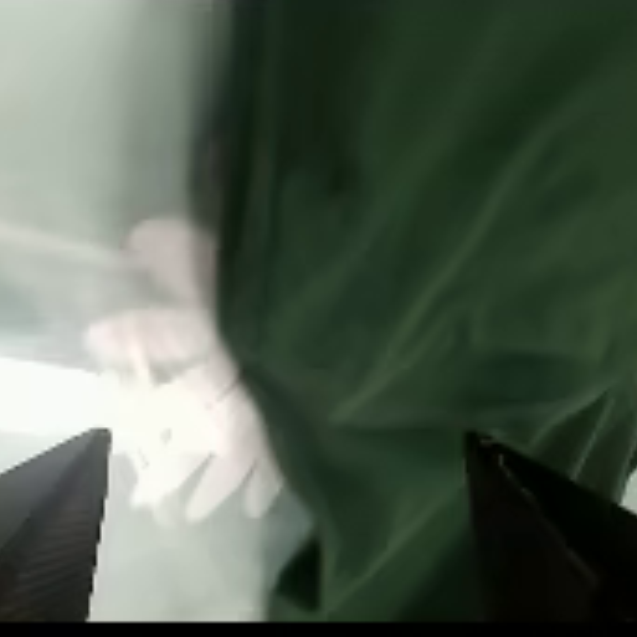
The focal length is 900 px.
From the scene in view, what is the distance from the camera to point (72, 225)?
16.5cm

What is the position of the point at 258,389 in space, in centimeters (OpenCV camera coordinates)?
(-1.5, 1.7, 21.8)

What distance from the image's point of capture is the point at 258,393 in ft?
0.719

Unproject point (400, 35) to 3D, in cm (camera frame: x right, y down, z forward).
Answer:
(1.7, -5.7, 18.2)

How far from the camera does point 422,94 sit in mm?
194

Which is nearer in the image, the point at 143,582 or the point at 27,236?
the point at 27,236

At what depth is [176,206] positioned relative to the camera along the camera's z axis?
0.176 metres

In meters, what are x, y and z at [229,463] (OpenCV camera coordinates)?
(-0.023, 0.037, 0.227)

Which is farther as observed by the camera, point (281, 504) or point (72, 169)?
point (281, 504)

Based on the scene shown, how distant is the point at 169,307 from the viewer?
18.9 cm

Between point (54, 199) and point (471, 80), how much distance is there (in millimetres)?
96

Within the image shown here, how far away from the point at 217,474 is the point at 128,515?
0.97 inches

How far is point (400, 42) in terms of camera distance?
18.3 cm

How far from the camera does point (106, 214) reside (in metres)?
0.168

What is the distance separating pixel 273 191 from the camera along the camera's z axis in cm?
18.6

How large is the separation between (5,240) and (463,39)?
0.104 m

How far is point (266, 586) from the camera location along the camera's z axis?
269 millimetres

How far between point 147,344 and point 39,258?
0.035 metres

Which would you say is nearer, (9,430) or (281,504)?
(9,430)

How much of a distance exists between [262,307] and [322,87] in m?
0.051
